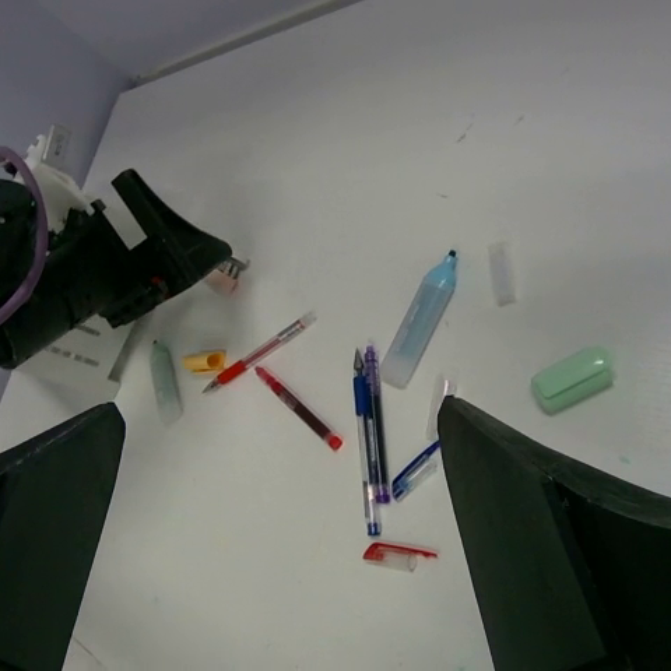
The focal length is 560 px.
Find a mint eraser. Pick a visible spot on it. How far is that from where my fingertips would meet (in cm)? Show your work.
Where the fingertips would meet: pixel (279, 411), depth: about 14.9 cm
Mint eraser: pixel (573, 378), depth: about 30.9 cm
Ahead = object depth - fingertip depth = 30.9 - 14.9 = 16.0 cm
Right of the fingertips: about 16.0 cm
Down from the fingertips: about 0.2 cm
Total distance = sqrt(ahead^2 + right^2 + down^2) = sqrt(16.0^2 + 16.0^2 + 0.2^2) = 22.6 cm
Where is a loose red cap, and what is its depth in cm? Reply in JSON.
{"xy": [399, 554], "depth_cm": 35.4}
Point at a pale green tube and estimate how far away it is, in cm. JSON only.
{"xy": [165, 380], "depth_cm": 55.6}
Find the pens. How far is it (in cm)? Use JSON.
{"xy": [368, 434], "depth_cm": 39.0}
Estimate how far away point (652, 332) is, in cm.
30.5
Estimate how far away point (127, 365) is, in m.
0.62
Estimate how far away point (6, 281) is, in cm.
34.3
